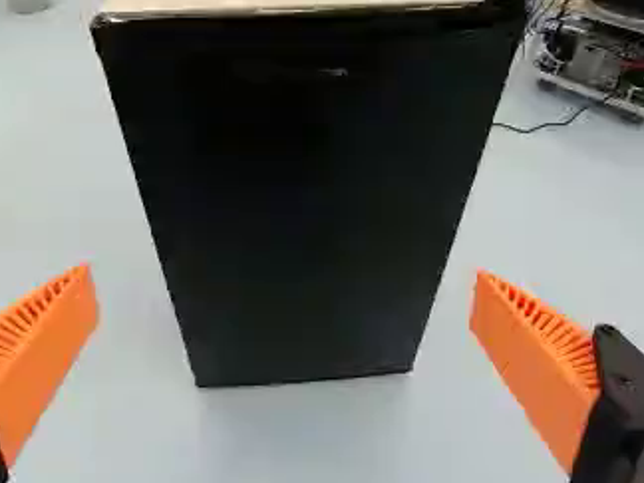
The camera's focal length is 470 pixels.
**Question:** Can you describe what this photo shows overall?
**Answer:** A dark, boxy object that looks like a small fridge stands on a pale floor, with a light-coloured top just in view. Orange ribbed gripper fingers reach in from the left and right edges. In the top right corner there is some equipment with cables.

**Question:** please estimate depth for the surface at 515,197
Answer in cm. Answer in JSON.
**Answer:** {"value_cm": 148.0}

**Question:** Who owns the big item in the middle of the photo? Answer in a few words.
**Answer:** Can't tell from the photo.

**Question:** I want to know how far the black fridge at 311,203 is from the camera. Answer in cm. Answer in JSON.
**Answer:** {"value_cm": 66.7}

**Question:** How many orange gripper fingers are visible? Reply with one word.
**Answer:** Two

